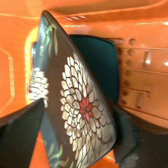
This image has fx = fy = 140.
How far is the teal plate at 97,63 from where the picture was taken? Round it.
It's roughly 0.21 meters from the lens.
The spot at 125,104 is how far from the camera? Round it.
It's 0.22 meters away.
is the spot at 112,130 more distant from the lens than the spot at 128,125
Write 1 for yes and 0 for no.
1
